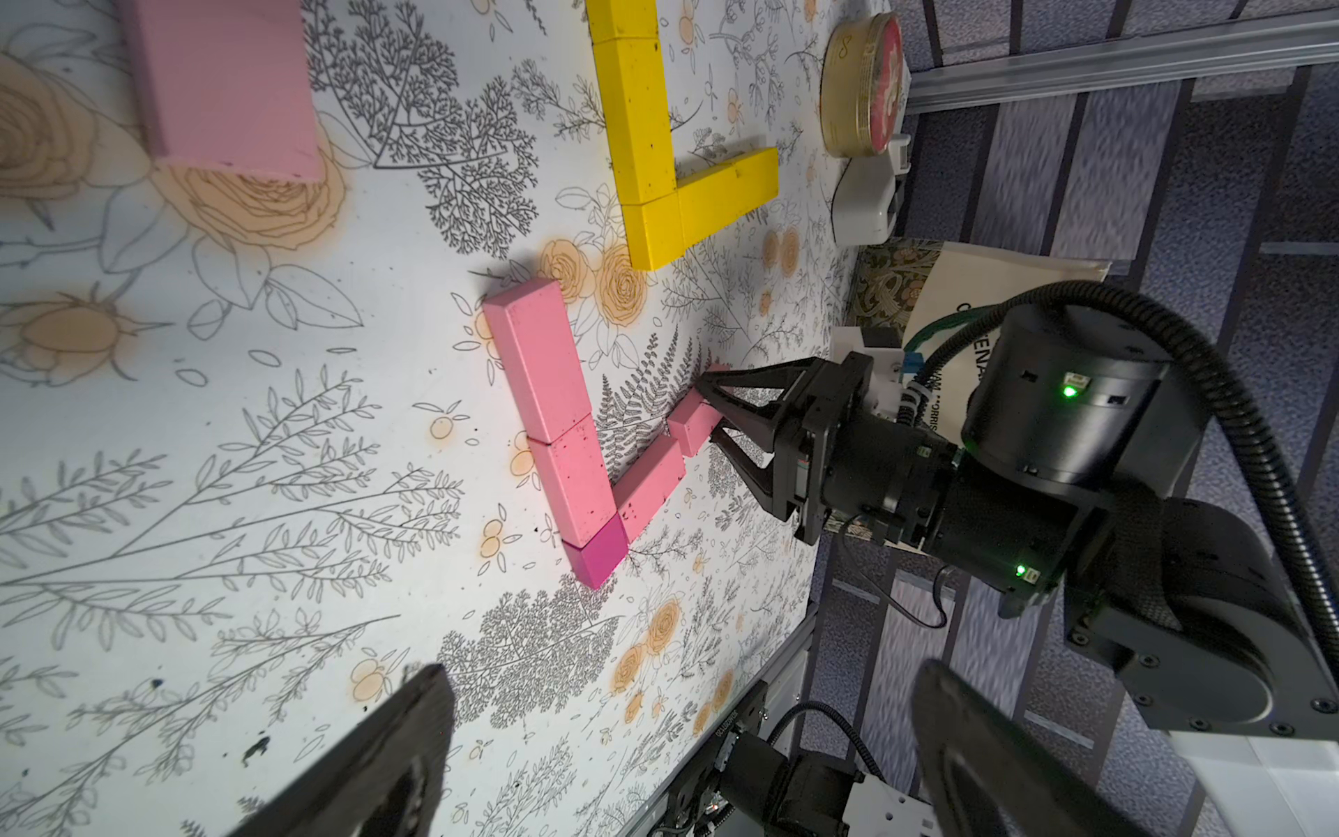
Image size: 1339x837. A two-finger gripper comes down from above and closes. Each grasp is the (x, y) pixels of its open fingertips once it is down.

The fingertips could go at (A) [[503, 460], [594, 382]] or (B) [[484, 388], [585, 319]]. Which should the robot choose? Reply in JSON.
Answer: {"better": "A", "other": "off_balance"}

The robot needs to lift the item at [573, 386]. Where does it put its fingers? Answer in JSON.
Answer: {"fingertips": [[512, 515], [613, 440]]}

